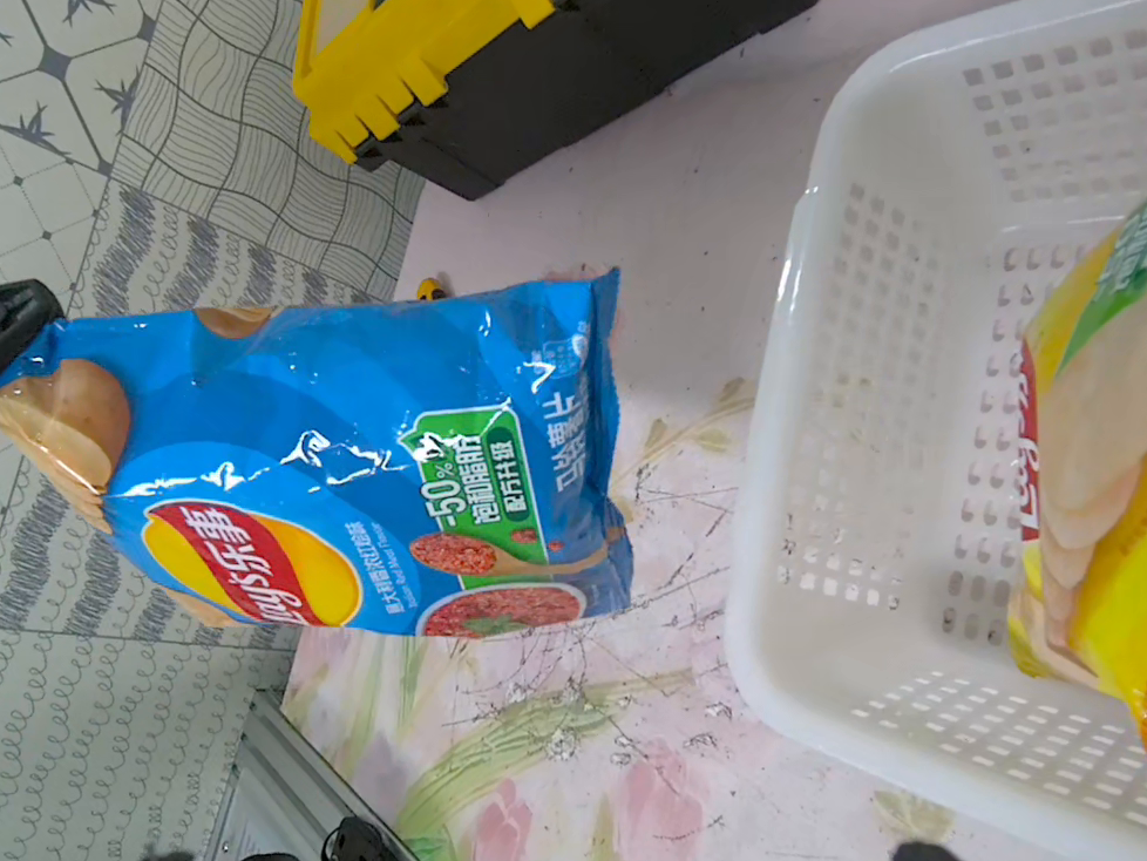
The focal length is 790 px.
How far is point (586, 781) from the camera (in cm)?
48.3
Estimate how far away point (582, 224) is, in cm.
59.7
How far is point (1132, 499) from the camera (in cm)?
16.5
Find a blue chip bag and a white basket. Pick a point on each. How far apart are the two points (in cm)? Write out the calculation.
Blue chip bag: at (334, 466), depth ≈ 23.3 cm
White basket: at (1015, 123), depth ≈ 32.7 cm
Gap in the image plane ≈ 29.0 cm
Depth gap = 32.7 - 23.3 = 9.4 cm
Total distance = √(gap in the image plane² + depth gap²) = √(29.0² + 9.4²) = 30.5 cm
